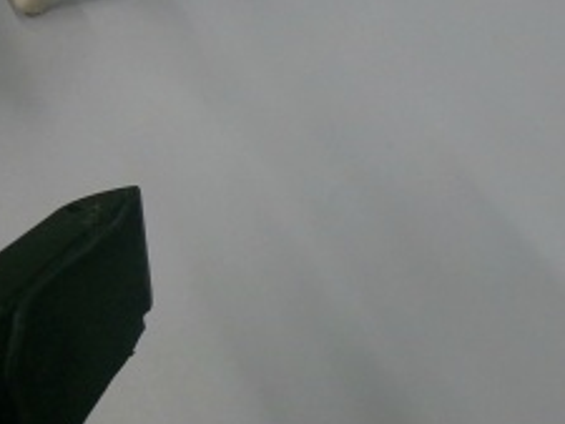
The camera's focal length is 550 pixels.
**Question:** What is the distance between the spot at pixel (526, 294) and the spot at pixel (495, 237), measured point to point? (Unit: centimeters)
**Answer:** 3 cm

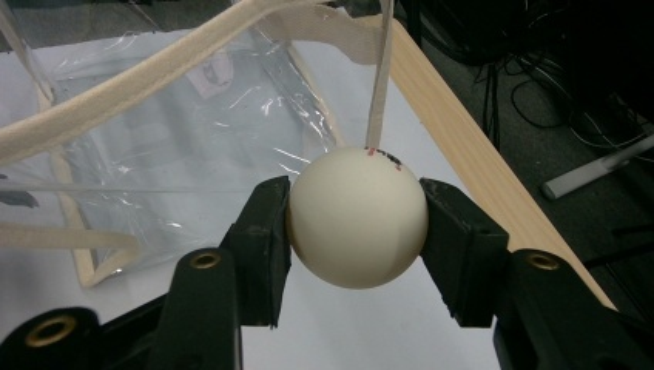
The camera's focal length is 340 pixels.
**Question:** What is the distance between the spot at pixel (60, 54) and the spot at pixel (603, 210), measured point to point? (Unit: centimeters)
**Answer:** 159 cm

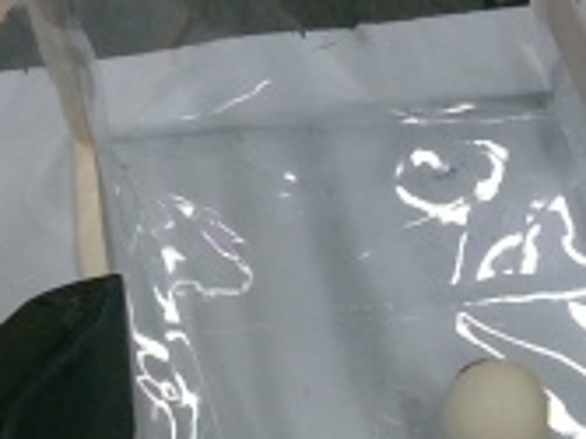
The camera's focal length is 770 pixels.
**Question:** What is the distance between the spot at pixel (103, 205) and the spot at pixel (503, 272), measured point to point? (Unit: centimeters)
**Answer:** 17 cm

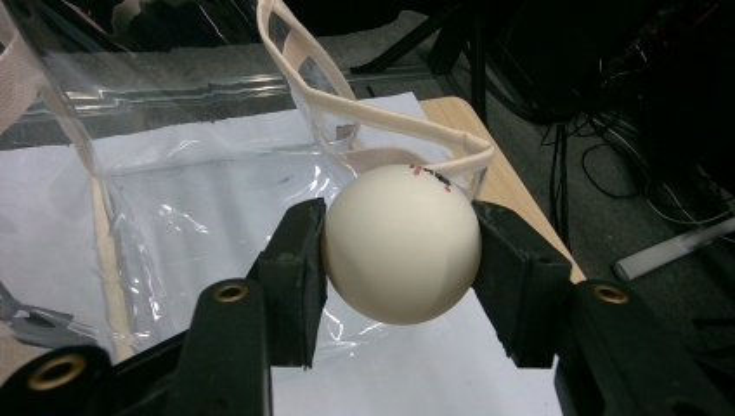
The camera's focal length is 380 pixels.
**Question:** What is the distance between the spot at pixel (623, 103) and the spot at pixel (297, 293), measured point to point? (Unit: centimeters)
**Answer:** 200 cm

